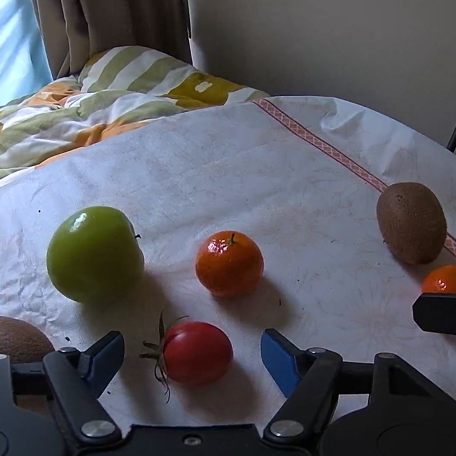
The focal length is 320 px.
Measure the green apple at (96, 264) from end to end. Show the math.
Physical size ≈ 5.2 cm
Endpoints: (77, 212), (109, 300)
Size in the image = √((109 - 77)² + (300 - 212)²) = 94 px
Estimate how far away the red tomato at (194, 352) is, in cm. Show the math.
Physical size ≈ 3.1 cm
Endpoints: (163, 359), (231, 346)
Size in the image = √((231 - 163)² + (359 - 346)²) = 69 px
Depth = focal length · physical size / size in the image = 320 · 3.1 / 69 = 14.4 cm
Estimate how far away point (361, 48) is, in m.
0.582
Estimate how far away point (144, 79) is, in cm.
88.7
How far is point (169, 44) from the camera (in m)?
1.168
